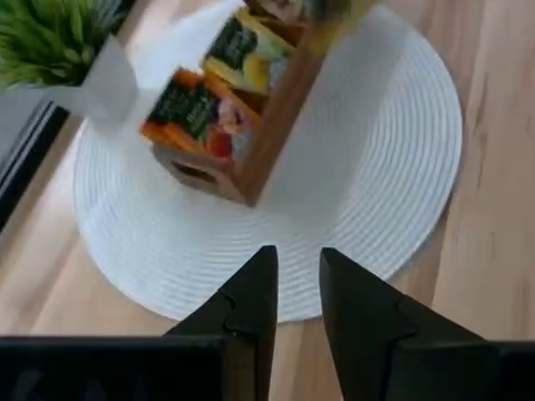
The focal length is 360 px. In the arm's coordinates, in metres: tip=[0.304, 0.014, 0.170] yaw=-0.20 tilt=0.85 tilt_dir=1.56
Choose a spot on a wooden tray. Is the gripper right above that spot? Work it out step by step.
Wooden tray: at (259, 156)
Spot straight below the gripper: (337, 338)
Gap right in the image ~ -0.049 m
Gap up in the image ~ 0.137 m
Image right, in the arm's axes = (cos(yaw), sin(yaw)) = (cos(-0.20), sin(-0.20)) = (0.980, -0.199)
Image up, in the arm's axes = (-sin(yaw), cos(yaw)) = (0.199, 0.980)
Move = gap right * image right + gap up * image up = -0.049 * (0.980, -0.199) + 0.137 * (0.199, 0.980) = (-0.021, 0.144) m
Goal = tip + move = (0.304, 0.014) + (-0.021, 0.144) = (0.283, 0.158) m
Length of the move = sqrt((-0.021)**2 + 0.144**2) = 0.146 m
Lined up (within 0.02 m)? 0.146 >= 0.02, so no
